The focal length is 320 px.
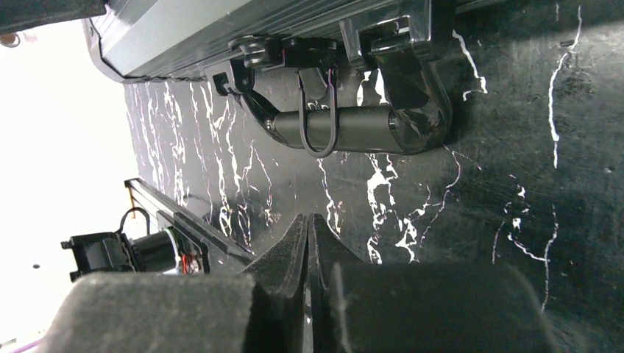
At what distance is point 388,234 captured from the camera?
0.186 meters

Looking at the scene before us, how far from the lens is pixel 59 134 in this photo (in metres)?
0.617

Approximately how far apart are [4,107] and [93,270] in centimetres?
40.0

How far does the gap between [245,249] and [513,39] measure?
11.53 inches

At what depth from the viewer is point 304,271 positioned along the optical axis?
3.36 inches

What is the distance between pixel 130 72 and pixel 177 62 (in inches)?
1.83

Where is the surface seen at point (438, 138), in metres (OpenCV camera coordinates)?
(0.055, -0.018, 0.140)

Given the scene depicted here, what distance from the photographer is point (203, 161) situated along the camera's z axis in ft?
1.206

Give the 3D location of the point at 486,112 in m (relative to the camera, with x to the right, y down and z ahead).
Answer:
(0.073, -0.028, 0.133)

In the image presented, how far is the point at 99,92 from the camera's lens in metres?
0.643

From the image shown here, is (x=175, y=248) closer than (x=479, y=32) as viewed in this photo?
No

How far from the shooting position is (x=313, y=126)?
17.8cm

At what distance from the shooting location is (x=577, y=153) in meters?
0.113

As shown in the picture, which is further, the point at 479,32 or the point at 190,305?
the point at 479,32

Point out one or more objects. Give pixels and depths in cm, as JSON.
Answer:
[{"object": "carry handle", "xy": [346, 129], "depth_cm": 16.2}]

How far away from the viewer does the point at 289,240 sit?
0.108m

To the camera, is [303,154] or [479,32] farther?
[303,154]
